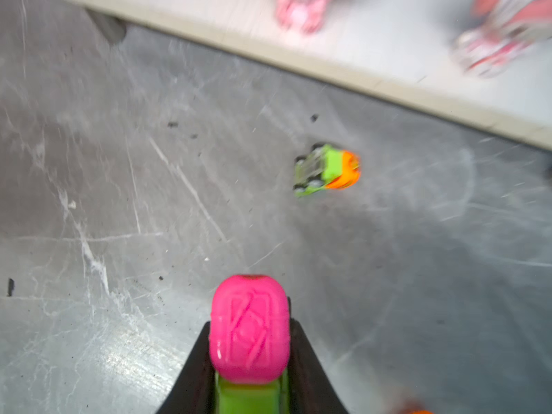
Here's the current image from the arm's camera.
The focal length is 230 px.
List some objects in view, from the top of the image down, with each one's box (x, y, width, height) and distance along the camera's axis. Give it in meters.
green and orange toy car: [293, 143, 68, 53], 0.171 m
orange object: [326, 151, 35, 38], 0.173 m
pink toy figure: [209, 275, 81, 109], 0.069 m

